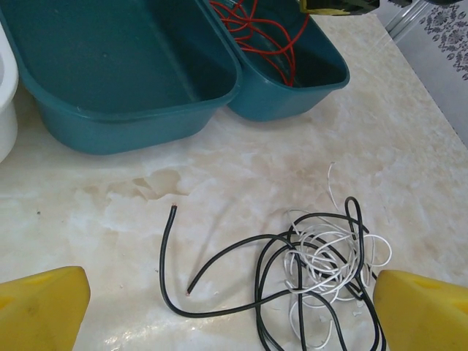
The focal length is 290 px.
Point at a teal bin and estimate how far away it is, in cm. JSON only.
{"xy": [122, 74], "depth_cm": 27.2}
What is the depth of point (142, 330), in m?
0.18
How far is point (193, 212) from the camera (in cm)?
23.9
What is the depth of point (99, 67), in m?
0.26
